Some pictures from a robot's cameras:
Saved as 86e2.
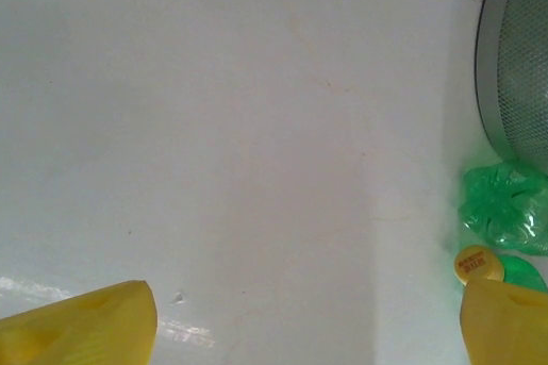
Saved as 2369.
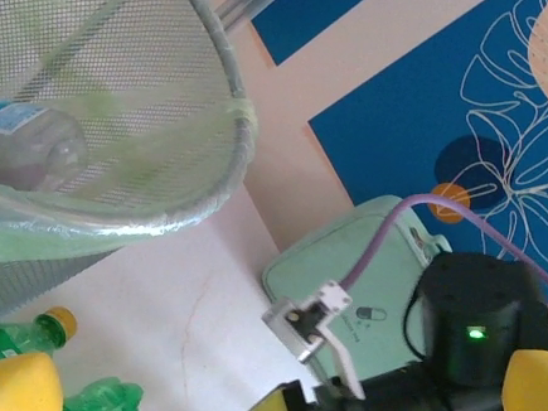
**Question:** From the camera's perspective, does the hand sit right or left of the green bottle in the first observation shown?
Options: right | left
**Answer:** left

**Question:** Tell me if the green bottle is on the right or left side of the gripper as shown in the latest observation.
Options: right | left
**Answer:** left

